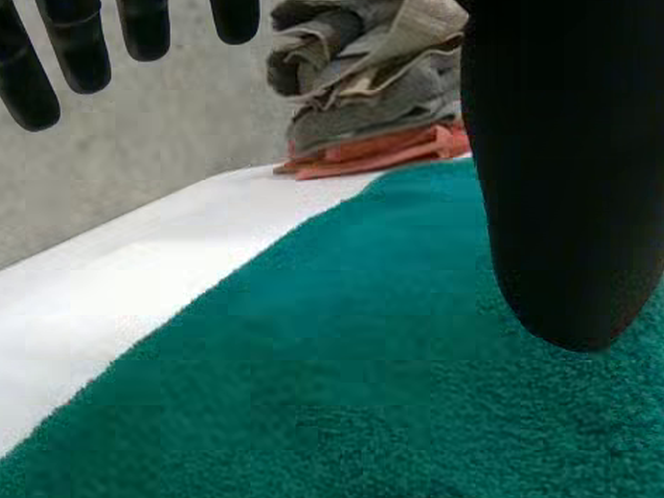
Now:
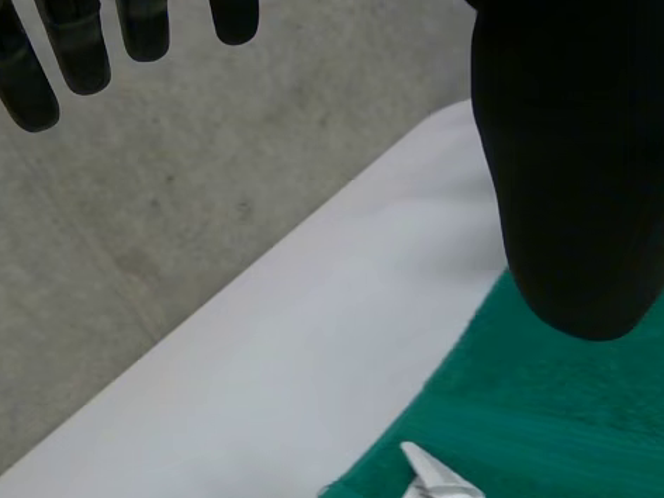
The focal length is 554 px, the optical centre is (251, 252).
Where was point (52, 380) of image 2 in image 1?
out of view
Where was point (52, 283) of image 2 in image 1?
out of view
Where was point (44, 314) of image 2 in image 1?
out of view
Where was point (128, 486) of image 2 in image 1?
out of view
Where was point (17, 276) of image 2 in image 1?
out of view
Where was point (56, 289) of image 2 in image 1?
out of view
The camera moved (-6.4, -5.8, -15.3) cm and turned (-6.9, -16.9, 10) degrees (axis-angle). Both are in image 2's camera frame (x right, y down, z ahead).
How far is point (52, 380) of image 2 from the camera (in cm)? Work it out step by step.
In image 1: out of view, so can't triangulate
Estimated depth: about 66.3 cm
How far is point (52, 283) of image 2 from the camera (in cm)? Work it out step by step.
In image 1: out of view, so can't triangulate
Estimated depth: about 66.4 cm
